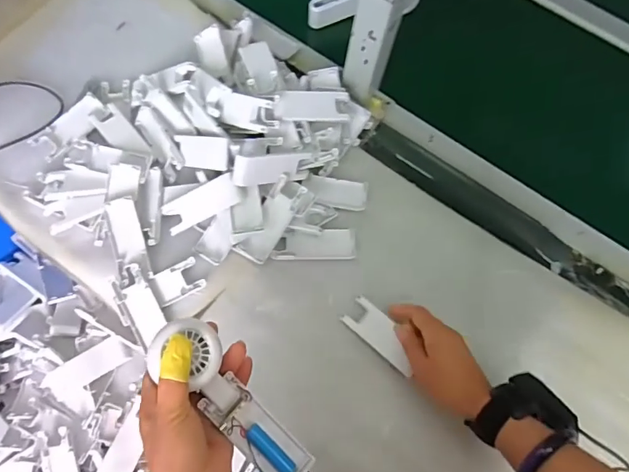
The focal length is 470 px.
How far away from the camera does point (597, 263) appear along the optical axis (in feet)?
2.09

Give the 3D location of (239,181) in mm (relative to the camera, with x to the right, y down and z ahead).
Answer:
(-89, -64, 545)

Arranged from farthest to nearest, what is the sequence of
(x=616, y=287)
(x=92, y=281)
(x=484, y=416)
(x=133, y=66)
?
(x=133, y=66)
(x=616, y=287)
(x=92, y=281)
(x=484, y=416)

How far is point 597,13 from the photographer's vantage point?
759mm

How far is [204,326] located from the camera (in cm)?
38.0

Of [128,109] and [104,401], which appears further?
[128,109]

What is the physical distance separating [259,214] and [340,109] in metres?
0.18

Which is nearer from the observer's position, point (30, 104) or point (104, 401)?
point (104, 401)

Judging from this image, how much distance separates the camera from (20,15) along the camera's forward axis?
2.245 ft

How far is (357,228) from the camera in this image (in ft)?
1.96

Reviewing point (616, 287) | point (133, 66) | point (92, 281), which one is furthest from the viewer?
point (133, 66)

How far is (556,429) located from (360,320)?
8.54 inches

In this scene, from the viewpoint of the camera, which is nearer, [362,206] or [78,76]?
[362,206]

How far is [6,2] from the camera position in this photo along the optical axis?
2.230 feet

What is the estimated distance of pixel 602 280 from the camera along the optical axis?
612mm

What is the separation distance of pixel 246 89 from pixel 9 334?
475mm

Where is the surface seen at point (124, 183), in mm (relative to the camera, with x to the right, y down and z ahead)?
(-235, -65, 564)

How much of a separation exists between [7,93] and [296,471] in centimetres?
61.2

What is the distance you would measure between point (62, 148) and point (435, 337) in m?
0.51

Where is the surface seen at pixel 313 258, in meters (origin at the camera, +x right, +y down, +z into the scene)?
(-0.003, 0.027, 0.577)

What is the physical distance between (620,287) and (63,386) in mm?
711

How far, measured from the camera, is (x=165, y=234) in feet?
1.84

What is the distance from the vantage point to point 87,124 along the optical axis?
60.3 centimetres
